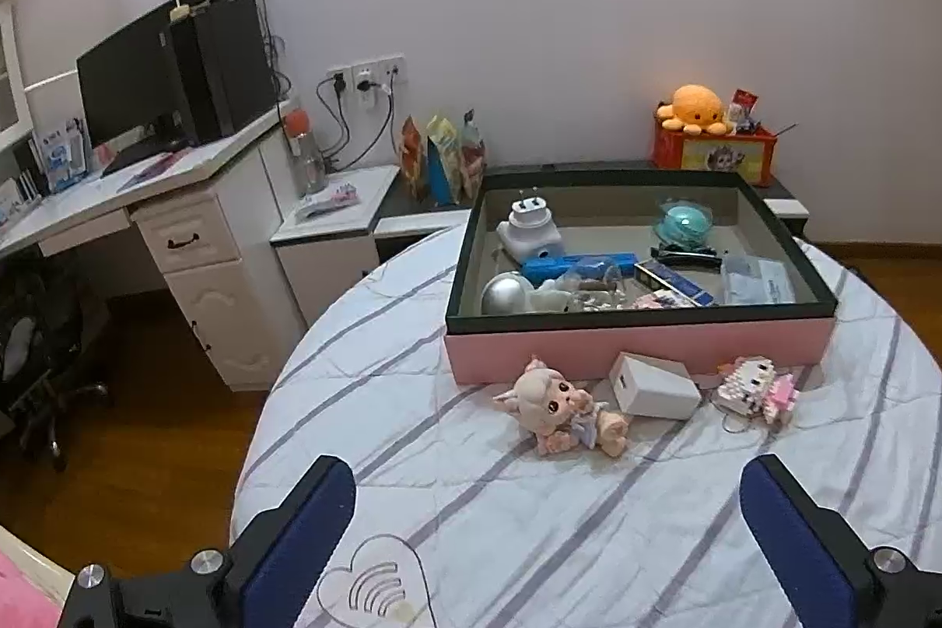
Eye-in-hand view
Whats the length of the white rectangular block
A rough figure will do. -> 6 cm
what's the real distance the silver ball located at (506, 295) to the blue bar located at (579, 266)
A rough figure will do. -> 8 cm
which one is more distant the silver ball or the blue bar -> the blue bar
